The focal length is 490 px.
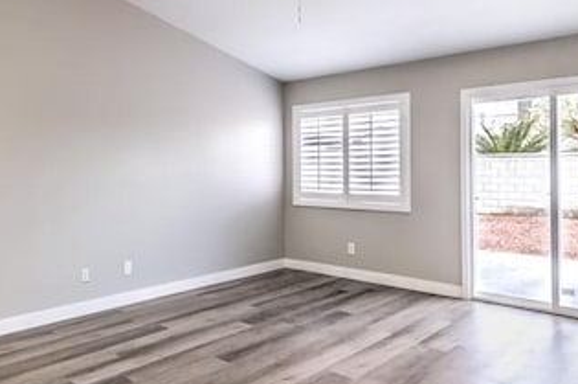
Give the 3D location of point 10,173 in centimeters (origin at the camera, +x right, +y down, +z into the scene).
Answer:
(-240, -16, 397)

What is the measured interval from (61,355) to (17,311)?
0.84m

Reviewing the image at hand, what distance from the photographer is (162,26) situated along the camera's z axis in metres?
5.13

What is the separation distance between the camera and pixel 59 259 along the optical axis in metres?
4.32

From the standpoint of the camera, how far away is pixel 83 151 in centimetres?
448

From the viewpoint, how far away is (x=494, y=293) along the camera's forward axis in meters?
5.21

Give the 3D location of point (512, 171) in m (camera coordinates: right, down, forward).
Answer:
(2.17, -0.20, 5.03)

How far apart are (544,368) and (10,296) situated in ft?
13.7

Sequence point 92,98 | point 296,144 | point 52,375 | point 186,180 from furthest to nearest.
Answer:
point 296,144 > point 186,180 > point 92,98 > point 52,375

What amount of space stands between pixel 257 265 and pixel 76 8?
3700mm

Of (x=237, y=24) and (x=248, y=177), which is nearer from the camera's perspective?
(x=237, y=24)

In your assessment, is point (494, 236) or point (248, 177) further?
point (248, 177)

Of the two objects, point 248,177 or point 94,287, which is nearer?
point 94,287

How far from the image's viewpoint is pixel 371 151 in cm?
603

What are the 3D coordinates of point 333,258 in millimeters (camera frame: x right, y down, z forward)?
(529, 851, 6399)

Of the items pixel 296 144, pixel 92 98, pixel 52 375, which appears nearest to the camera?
pixel 52 375

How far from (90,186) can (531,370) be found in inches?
155

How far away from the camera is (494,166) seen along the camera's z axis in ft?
16.9

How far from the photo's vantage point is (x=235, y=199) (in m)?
6.06

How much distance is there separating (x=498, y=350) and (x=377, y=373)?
1.10 metres

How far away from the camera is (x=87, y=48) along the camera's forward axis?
4.47 meters

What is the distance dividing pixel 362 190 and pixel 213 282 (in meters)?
2.14

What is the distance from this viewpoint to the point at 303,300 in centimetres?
518
